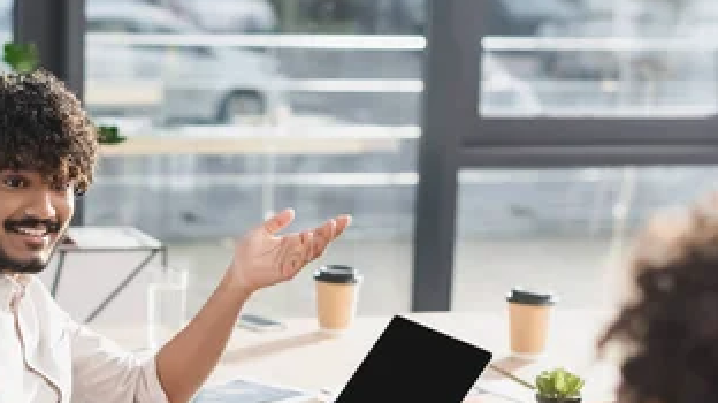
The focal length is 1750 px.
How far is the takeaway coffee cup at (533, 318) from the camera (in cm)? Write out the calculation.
Edge pixels: (529, 289), (529, 356)
Real size ≈ 11.8 cm
Apparent size = 356 − 289 = 67 px
Distance from the camera = focal length × real size ÷ apparent size = 1750 × 11.8 ÷ 67 = 308.2 cm
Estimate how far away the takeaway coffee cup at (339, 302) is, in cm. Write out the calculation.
Edge pixels: (336, 264), (336, 331)
Real size ≈ 12.4 cm
Apparent size = 331 − 264 = 67 px
Distance from the camera = focal length × real size ÷ apparent size = 1750 × 12.4 ÷ 67 = 323.9 cm
